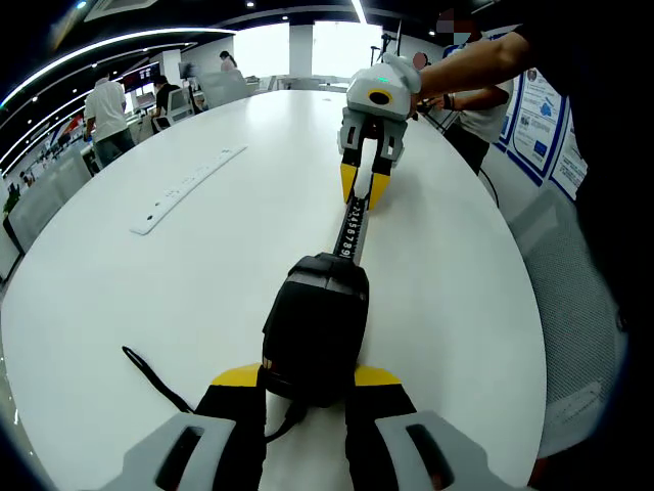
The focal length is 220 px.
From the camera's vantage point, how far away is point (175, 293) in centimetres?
18.4

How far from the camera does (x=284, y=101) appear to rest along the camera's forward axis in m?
0.88

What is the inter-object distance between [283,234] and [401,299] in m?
0.14

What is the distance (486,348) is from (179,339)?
294mm

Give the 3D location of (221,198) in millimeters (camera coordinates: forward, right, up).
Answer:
(285, -136, 88)

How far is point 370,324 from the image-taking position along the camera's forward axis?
0.18 metres

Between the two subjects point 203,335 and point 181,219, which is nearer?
point 203,335

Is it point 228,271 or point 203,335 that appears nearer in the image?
point 203,335

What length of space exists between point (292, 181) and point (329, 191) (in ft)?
0.20

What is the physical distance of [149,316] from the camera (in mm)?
164

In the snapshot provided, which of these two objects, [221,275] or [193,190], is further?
[193,190]

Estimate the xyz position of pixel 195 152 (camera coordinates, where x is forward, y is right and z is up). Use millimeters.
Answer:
(417, -288, 257)

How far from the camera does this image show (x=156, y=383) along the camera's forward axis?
4.77 inches

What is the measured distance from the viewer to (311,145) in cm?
42.6

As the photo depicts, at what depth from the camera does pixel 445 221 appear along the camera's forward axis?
277 millimetres

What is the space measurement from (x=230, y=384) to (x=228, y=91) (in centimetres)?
174.0

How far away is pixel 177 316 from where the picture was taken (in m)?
0.17

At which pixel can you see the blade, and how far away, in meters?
(351, 228), 0.242 meters
